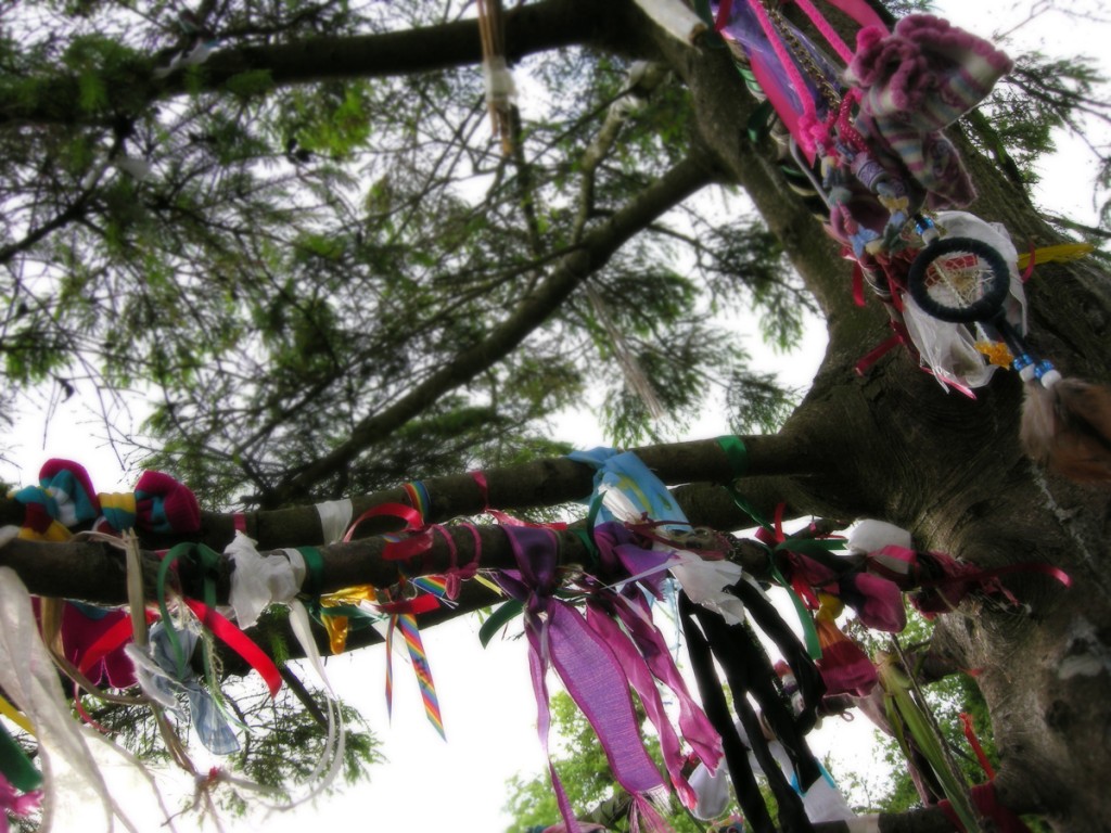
**Question:** Which is more close to camera, the green ribbon at column 793, row 546 or the white ribbon at column 262, row 579?
**Answer:** The white ribbon

**Question:** Which is more close to camera, the dreamcatcher hoop at column 959, row 280 or point column 916, row 507?
**Answer:** The dreamcatcher hoop at column 959, row 280

**Question:** Q: distance between the white ribbon at column 262, row 579 and the rainbow striped ribbon at column 418, row 668? A rough figure will do. Write numbers in words.
**Answer:** Twenty-eight centimetres

**Question:** what depth is the rainbow striped ribbon at column 418, row 668 at
A rough figure will do. Write numbers in words.
**Answer:** One hundred fifty-two centimetres

